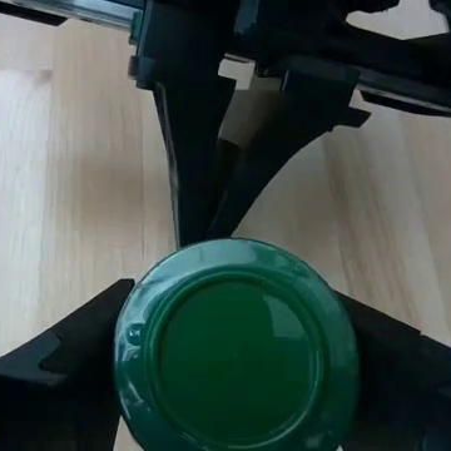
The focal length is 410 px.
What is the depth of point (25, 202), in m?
0.19
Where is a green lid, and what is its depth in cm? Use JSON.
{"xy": [233, 345], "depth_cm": 7.1}
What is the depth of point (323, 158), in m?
0.21
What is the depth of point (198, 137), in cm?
12.5
